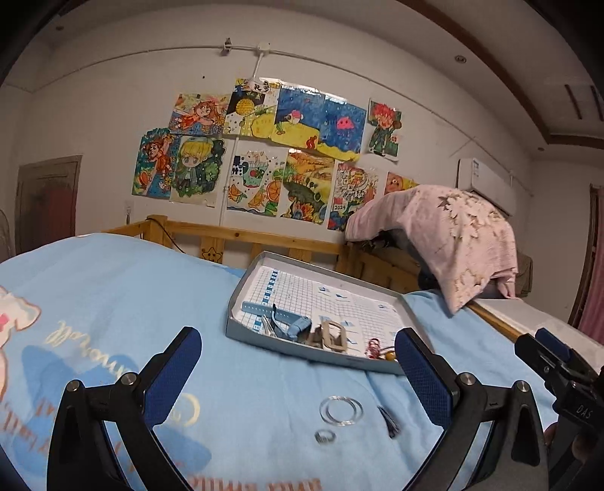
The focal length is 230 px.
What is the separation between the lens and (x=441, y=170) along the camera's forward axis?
1.290 metres

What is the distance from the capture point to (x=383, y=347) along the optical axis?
1.207ft

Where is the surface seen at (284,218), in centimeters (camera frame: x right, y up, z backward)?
(-7.3, 23.1, -118.6)

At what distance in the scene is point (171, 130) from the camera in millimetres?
935

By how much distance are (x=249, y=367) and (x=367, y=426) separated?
0.533ft

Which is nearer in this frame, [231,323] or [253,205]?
[231,323]

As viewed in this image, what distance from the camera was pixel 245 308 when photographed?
0.357m

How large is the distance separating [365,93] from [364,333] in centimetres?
134.6

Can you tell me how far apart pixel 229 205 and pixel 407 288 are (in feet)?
2.967

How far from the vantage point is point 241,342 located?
0.301m

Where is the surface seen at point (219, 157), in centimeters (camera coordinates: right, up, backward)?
(-39.6, 52.9, -103.5)

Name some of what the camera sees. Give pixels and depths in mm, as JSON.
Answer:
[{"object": "blue watch strap", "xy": [278, 315], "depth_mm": 356}]

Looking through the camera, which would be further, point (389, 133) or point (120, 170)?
point (389, 133)

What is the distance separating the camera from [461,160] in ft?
4.155

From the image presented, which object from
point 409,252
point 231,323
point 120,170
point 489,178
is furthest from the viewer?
point 489,178

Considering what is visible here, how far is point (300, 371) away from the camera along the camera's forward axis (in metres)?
0.290

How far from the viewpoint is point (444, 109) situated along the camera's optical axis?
1168 mm

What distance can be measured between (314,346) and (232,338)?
0.379 feet
